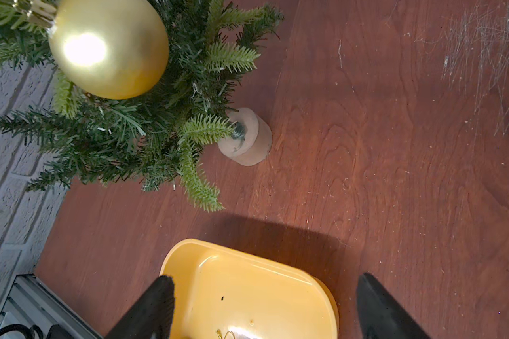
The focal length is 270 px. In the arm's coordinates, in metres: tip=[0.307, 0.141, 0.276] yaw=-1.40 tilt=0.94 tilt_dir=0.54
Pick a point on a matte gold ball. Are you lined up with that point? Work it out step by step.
Matte gold ball: pixel (108, 36)
Spot straight below the gripper: (369, 268)
Offset right in the image ≈ -0.065 m
Offset up in the image ≈ 0.100 m
Image right, in the arm's axes = (cos(yaw), sin(yaw)) = (cos(-1.40), sin(-1.40)) = (0.170, -0.985)
Image up, in the arm's axes = (-sin(yaw), cos(yaw)) = (0.985, 0.170)
Move = offset right × image right + offset up × image up = -0.065 × (0.170, -0.985) + 0.100 × (0.985, 0.170) = (0.087, 0.081) m
Goal = tip + move = (0.307, 0.141) + (0.087, 0.081) = (0.394, 0.222) m
Distance to move = √(0.087² + 0.081²) = 0.119 m
Lined up (within 0.02 m)? 0.119 ≥ 0.02, so no
